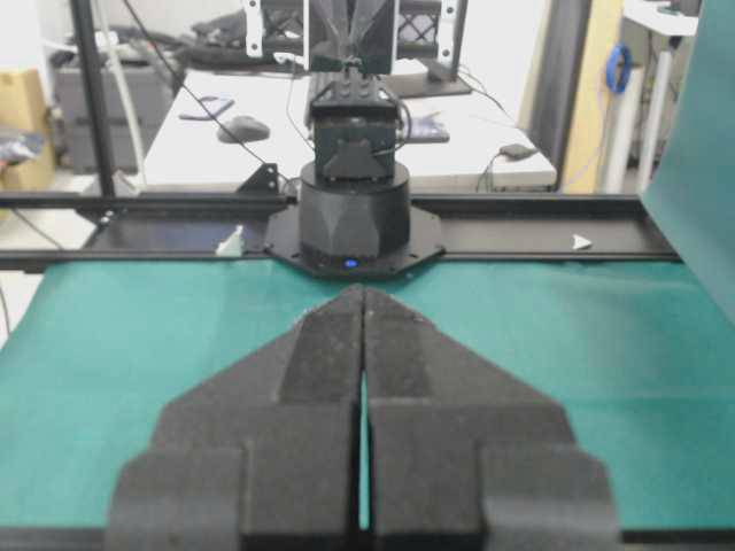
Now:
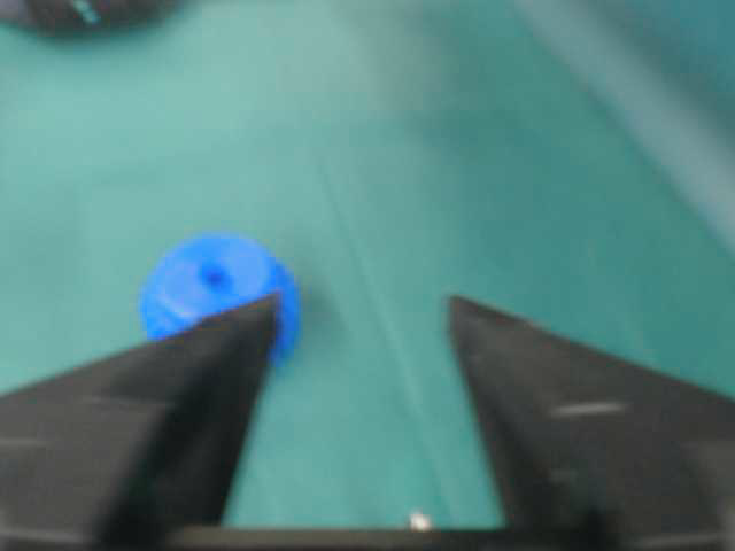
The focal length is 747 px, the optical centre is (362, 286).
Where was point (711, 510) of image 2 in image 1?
on the gripper
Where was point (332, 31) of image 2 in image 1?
[557, 314]
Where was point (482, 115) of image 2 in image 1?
[692, 408]
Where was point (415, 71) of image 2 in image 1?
[630, 359]
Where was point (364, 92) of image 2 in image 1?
[583, 370]
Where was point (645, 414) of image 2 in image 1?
on the gripper
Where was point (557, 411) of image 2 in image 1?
on the gripper
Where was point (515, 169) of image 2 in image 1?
[722, 462]
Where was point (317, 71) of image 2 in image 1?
[542, 346]
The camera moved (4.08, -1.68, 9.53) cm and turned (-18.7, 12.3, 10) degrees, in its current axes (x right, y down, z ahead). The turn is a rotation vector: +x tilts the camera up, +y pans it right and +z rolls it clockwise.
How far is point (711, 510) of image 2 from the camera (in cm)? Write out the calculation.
In image 1: it moves with the camera, so can't triangulate
Depth: about 7.9 cm
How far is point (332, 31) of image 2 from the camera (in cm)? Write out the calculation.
In image 1: (557, 314)
Lens distortion: small
Without the rotation = (557, 314) rotated by (18.7, -12.3, -10) degrees = (377, 46)
Disparity in x = 377 - 332 = 45 px
Pixels from centre = 377 - 362 = 15 px
Depth = (focal length * move right - pixels from centre * move ahead) / disparity = (747 * 4.08 - 15 * 9.53) / 45 = (3047.76 - 142.95) / 45 = 2904.81 / 45 = 64.6 cm
